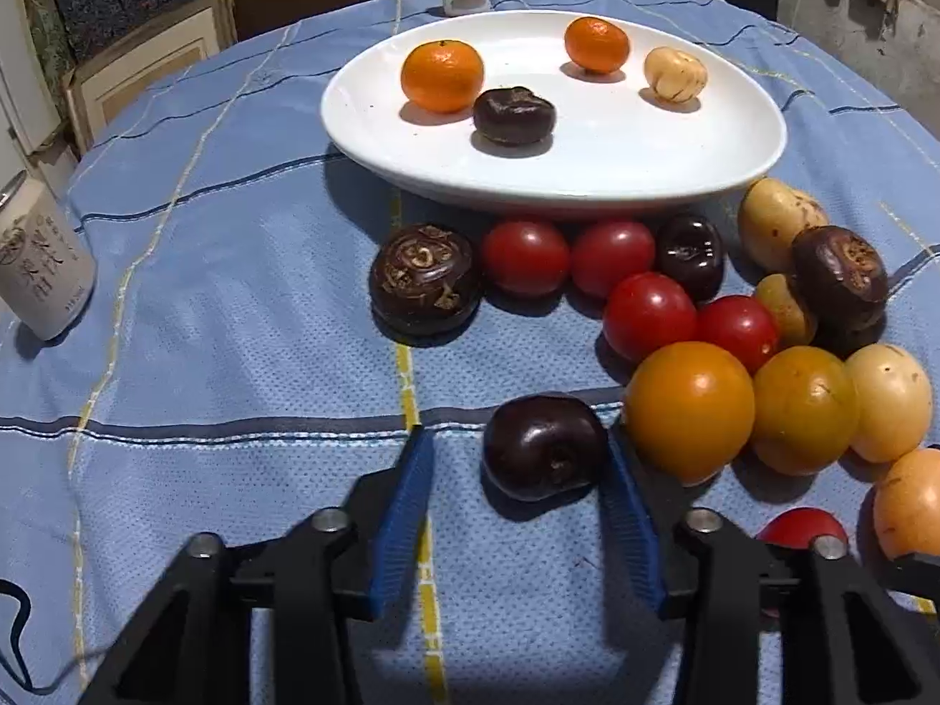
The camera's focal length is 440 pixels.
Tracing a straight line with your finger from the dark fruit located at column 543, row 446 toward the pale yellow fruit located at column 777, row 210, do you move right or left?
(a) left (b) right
(b)

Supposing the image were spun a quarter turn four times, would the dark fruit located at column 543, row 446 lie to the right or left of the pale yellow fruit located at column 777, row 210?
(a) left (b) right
(a)

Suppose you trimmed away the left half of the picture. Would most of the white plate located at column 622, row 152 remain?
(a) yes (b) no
(a)

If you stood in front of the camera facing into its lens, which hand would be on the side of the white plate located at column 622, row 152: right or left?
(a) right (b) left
(b)

